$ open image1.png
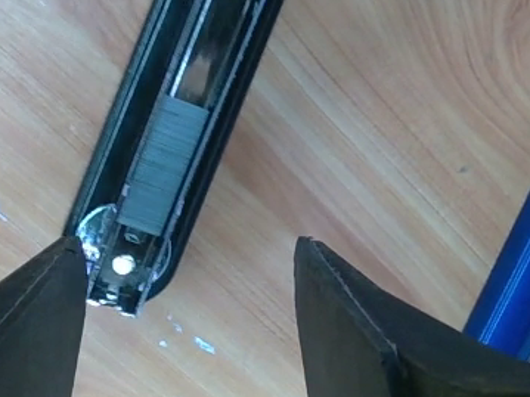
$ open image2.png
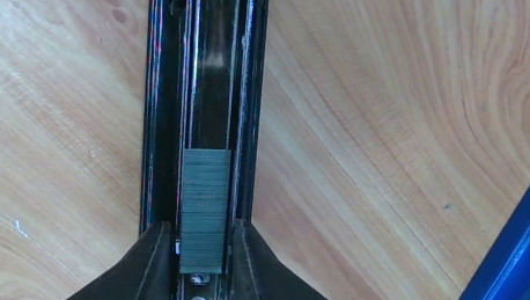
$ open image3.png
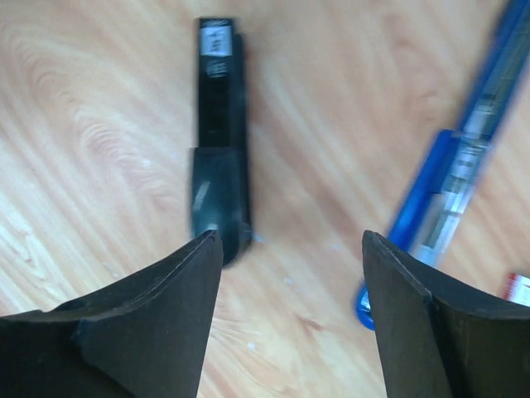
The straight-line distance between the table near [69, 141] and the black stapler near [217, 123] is 114 mm.
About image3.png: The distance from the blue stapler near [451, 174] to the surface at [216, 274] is 170 mm.
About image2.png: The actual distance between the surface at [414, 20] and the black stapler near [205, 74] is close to 72 mm.
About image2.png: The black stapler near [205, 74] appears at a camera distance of 125 mm.
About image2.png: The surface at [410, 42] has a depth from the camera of 161 mm.
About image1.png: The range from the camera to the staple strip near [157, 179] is 183 mm.
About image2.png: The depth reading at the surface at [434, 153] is 175 mm.
